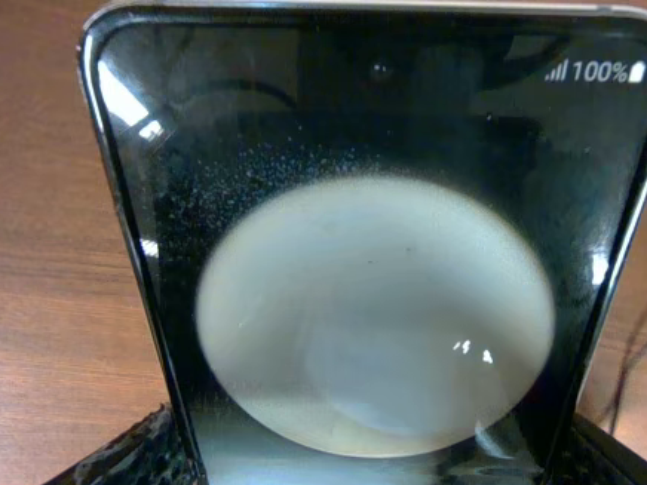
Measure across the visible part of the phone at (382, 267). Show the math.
Real size ≈ 6.8 cm
Endpoints: (134, 267), (619, 267)
Size in the image = 619 - 134 = 485 px
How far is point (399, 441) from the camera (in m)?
0.08
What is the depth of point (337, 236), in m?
0.07
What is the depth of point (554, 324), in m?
0.07
